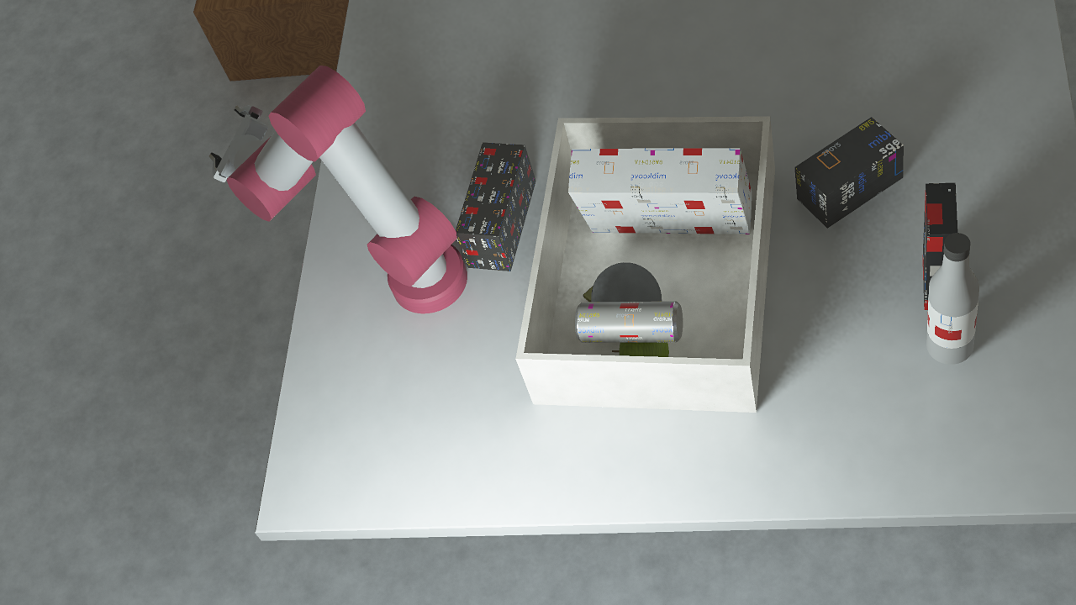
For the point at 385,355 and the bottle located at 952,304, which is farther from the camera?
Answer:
The point at 385,355 sits farther back.
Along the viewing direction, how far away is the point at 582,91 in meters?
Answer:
Close to 2.33m.
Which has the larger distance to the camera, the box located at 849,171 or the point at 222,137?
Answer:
I think the point at 222,137.
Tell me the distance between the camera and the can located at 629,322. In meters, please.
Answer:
The depth is 1.94m.
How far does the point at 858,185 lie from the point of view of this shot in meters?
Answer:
The point at 858,185 sits about 2.08m away.
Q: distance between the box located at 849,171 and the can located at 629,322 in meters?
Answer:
Approximately 0.39m.
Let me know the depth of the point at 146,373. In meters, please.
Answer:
Depth: 3.36m.
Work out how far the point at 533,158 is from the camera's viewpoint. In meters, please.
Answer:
The point at 533,158 sits about 2.28m away.
